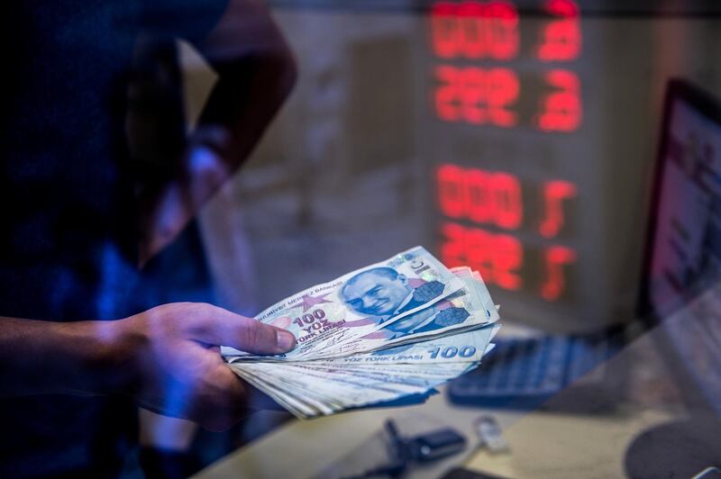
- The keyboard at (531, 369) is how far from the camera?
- approximately 46.5 in
